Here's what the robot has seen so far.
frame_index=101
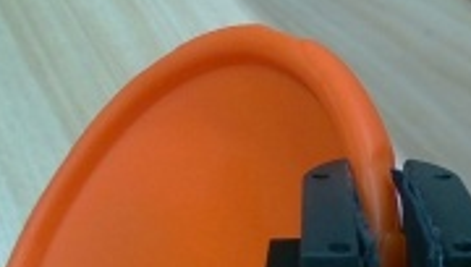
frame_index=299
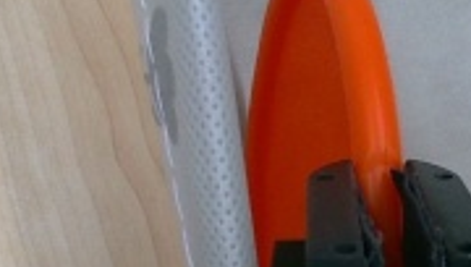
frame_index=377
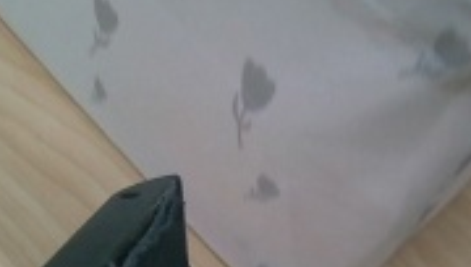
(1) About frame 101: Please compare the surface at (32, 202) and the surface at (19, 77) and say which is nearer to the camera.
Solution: the surface at (32, 202)
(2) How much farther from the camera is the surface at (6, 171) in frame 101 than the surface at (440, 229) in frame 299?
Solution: 153 mm
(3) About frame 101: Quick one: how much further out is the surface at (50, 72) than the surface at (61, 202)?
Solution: 60 mm
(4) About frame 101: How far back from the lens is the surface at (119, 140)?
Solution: 203 mm
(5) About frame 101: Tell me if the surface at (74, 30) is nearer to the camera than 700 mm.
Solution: yes
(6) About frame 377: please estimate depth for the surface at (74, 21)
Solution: 295 mm
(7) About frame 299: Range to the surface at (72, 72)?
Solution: 260 mm
